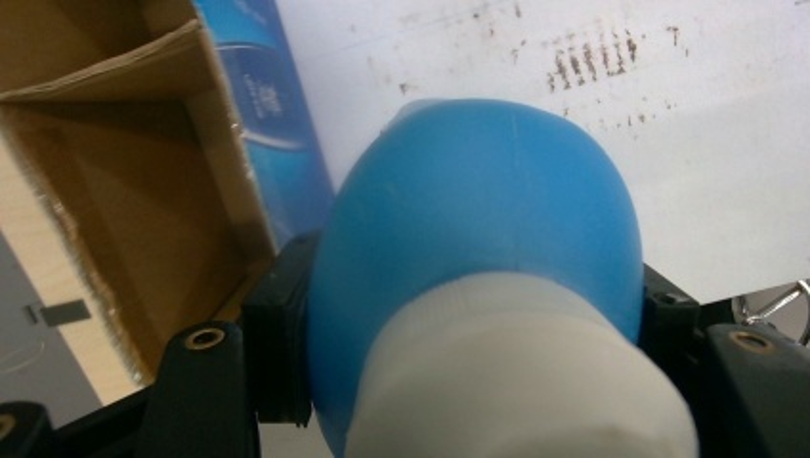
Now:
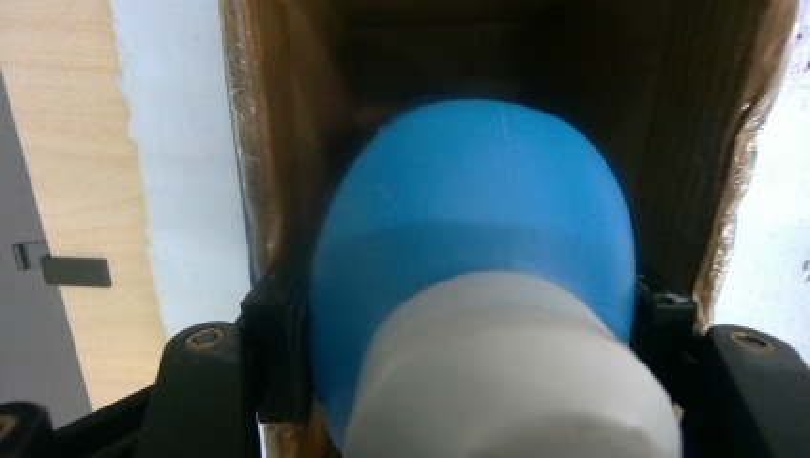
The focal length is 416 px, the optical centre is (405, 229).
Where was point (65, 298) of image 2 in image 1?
[64, 334]
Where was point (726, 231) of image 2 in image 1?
[249, 175]
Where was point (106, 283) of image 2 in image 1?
[87, 315]
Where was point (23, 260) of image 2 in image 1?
[32, 316]
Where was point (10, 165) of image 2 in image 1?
[1, 251]
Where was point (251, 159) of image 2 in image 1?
[43, 201]
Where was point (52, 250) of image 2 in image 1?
[45, 303]
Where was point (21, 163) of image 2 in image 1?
[8, 247]
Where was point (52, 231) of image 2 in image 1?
[41, 289]
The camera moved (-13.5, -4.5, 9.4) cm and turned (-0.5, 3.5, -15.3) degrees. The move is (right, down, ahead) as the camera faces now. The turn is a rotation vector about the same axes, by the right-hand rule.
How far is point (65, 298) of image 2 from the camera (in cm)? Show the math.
In image 1: (64, 334)
Lens distortion: small
With the camera's turn undone = (64, 334) rotated by (0.5, -3.5, 15.3) degrees = (3, 234)
Disparity in y = 234 − 298 = -64 px
Pixels from centre = 234 − 229 = 5 px
Depth = (focal length × move down − pixels from centre × move ahead) / disparity = (416 × (-4.5) − 5 × 9.4) / (-64) = (-1872 − 47) / (-64) = -1919 / (-64) = 30.0 cm
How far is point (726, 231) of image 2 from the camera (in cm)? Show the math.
In image 1: (249, 175)
Lens distortion: small
With the camera's turn undone = (249, 175) rotated by (0.5, -3.5, 15.3) degrees = (240, 126)
Disparity in x = 240 − 726 = -486 px
Pixels from centre = 240 − 405 = -165 px
Depth = (focal length × move right − pixels from centre × move ahead) / disparity = (416 × (-13.5) − (-165) × 9.4) / (-486) = (-5616 − (-1551)) / (-486) = -4065 / (-486) = 8.4 cm
